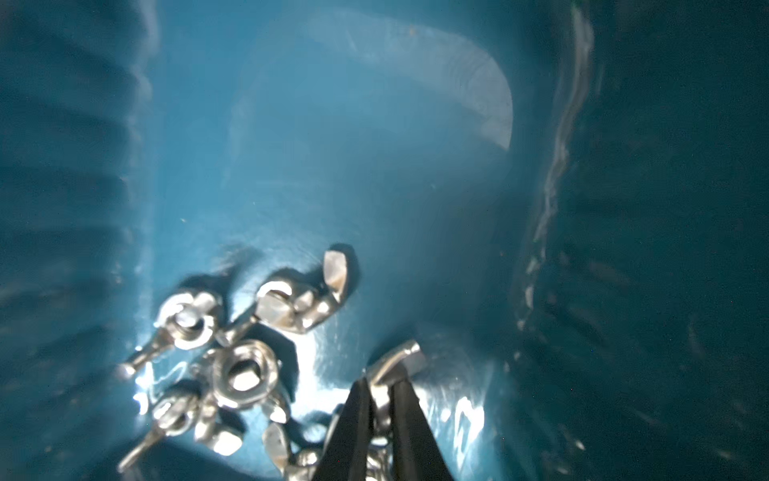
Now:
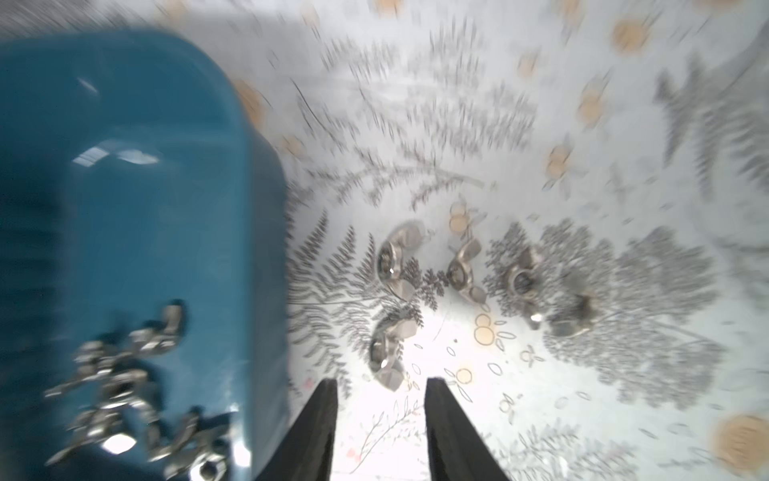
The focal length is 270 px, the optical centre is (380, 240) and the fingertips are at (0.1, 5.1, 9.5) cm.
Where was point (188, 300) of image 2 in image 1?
[363, 248]
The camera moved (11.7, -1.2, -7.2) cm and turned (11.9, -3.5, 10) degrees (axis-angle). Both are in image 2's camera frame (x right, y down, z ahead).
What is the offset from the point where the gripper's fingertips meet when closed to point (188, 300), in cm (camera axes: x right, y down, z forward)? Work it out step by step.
In image 1: (363, 248)
Lens distortion: small
Without the rotation = (363, 248) rotated by (-11.9, 3.5, -10) degrees = (386, 306)
Disparity in x = 386 − 188 = 198 px
Pixels from centre = 386 − 380 = 6 px
Depth = (focal length × move right − pixels from centre × move ahead) / disparity = (270 × 11.7 − 6 × (-7.2)) / 198 = (3159 − (-43.2)) / 198 = 3202.2 / 198 = 16.2 cm
Right of the camera ≈ -11.6 cm
Down from the camera ≈ 3.4 cm
From the fingertips = (right, down, depth) − fingertips = (-11.6, 3.4, 16.2) − (0.1, 5.1, 9.5) = (-11.7, -1.7, 6.7) cm
Between the fingers? no
